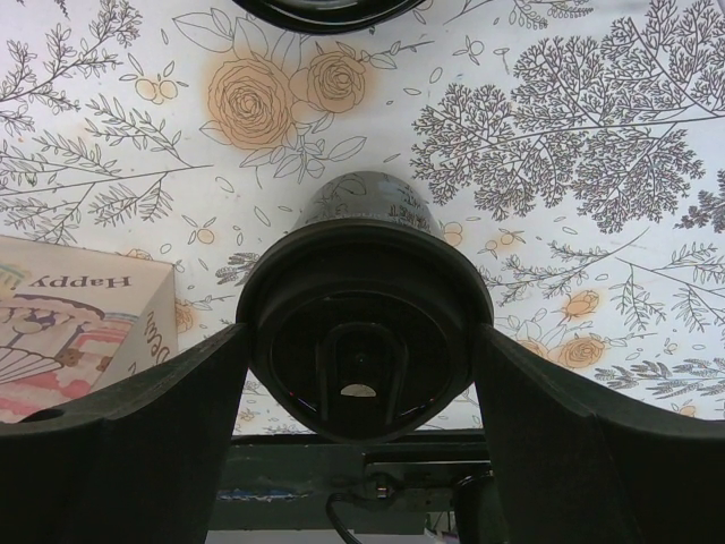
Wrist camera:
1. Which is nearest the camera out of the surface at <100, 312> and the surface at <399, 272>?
the surface at <399, 272>
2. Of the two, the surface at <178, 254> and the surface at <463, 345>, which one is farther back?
the surface at <178, 254>
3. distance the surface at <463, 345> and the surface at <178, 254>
7.0 in
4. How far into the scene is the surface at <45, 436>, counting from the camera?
2.2 in
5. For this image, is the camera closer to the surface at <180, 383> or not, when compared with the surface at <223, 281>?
yes
